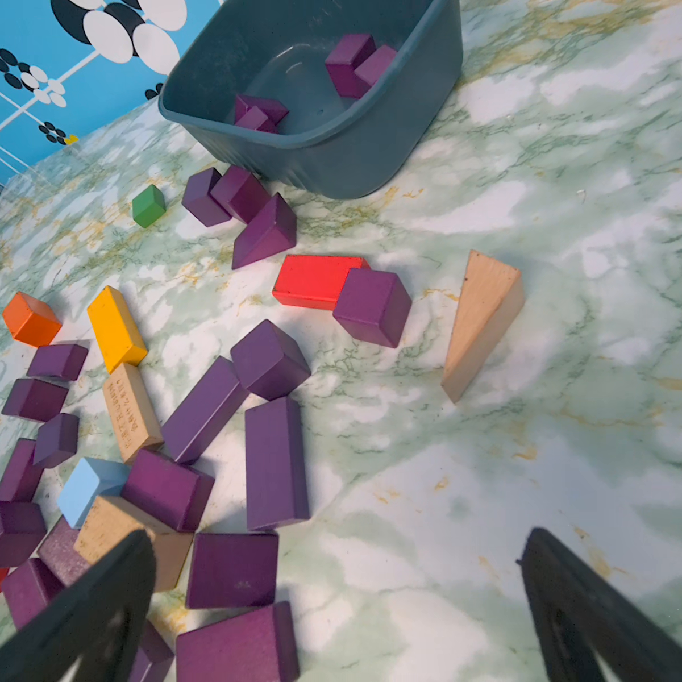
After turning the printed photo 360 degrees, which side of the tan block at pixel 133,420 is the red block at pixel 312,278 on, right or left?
right
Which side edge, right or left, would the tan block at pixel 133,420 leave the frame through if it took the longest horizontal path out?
right
